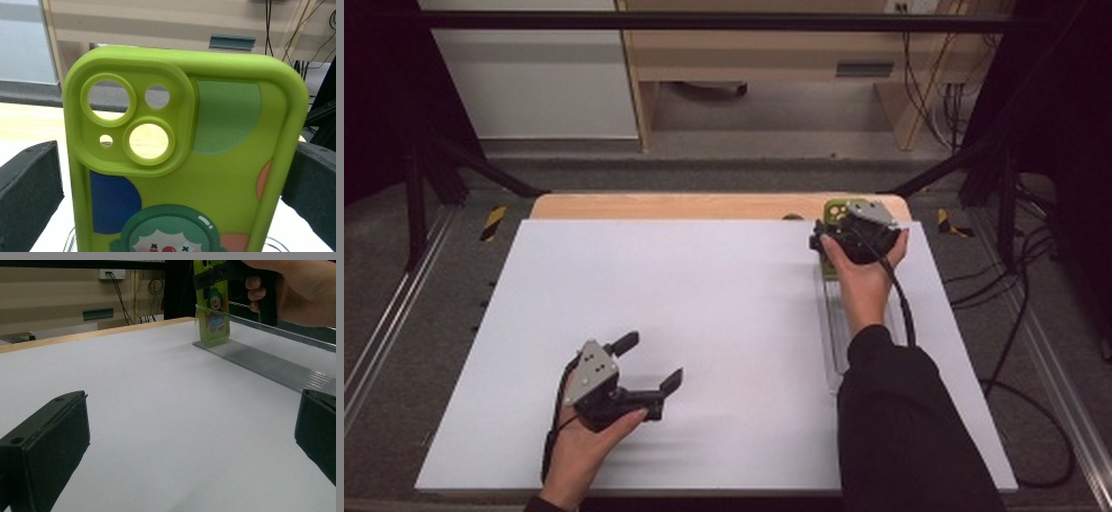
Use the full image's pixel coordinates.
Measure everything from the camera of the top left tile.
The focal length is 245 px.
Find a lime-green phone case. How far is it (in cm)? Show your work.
Location: (182, 169)
Endpoints: (69, 157), (293, 157)
Size in the image = 293 − 69 = 224 px
Physical size ≈ 7.3 cm
Depth = focal length × physical size / size in the image = 245 × 7.3 / 224 = 8.0 cm
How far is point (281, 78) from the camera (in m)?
0.071
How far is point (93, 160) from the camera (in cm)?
8.4
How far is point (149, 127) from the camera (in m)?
0.293
